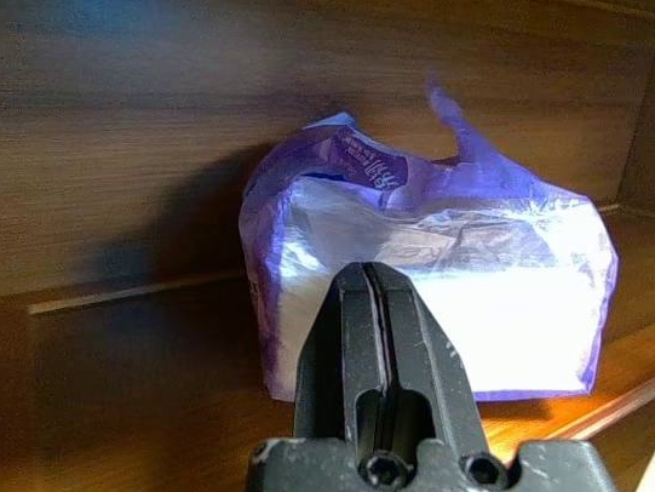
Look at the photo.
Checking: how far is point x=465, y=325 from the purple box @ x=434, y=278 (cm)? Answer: 1.7cm.
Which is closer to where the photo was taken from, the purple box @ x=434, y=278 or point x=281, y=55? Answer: The purple box @ x=434, y=278.
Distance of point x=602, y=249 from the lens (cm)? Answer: 15.5cm.
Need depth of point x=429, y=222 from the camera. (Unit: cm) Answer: 13.4cm.
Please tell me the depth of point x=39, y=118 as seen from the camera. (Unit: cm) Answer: 21.1cm.
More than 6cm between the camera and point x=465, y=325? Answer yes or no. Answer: Yes.
